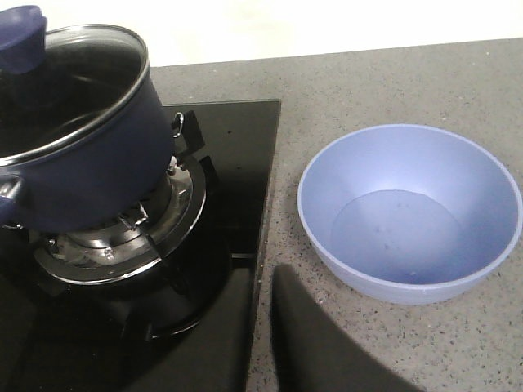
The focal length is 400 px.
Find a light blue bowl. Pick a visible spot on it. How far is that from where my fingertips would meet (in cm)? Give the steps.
Where the fingertips would meet: at (266, 296), depth ≈ 11.7 cm
Light blue bowl: at (409, 210), depth ≈ 35.3 cm
Forward = object depth − fingertip depth = 35.3 − 11.7 = 23.6 cm
Right of the fingertips ≈ 12.7 cm
Down from the fingertips ≈ -1.2 cm
Straight-line distance = √(forward² + right² + down²) = √(23.6² + 12.7² + (-1.2)²) = 26.8 cm
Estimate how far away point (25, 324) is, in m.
0.341
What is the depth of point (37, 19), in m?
0.277
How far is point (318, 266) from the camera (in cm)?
33.9
